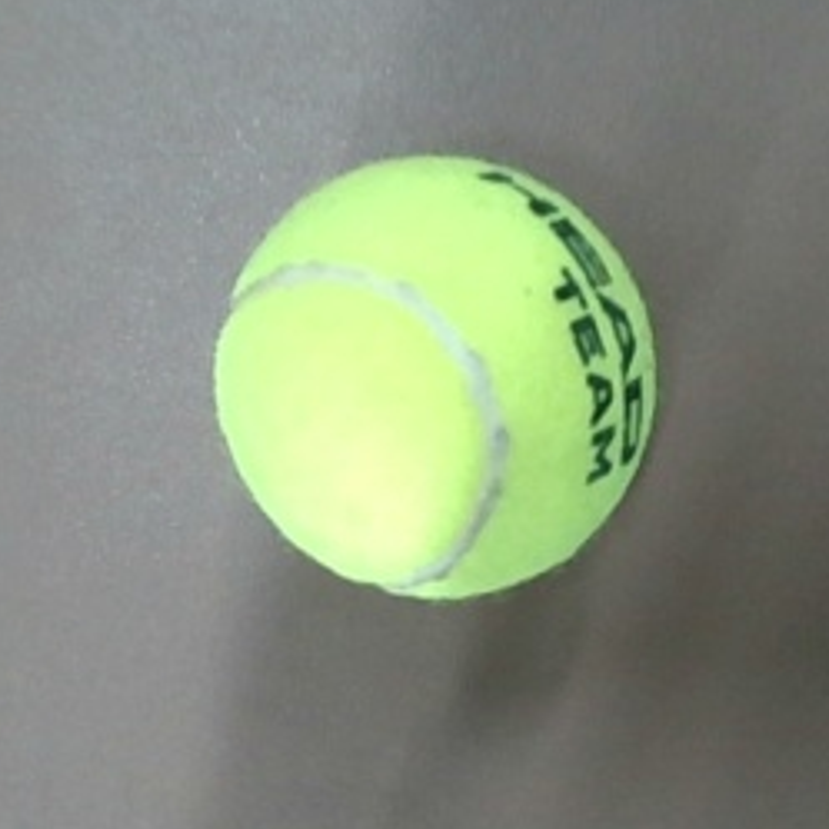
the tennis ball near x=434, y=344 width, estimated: 6.4 centimetres
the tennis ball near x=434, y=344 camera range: 17.5 centimetres
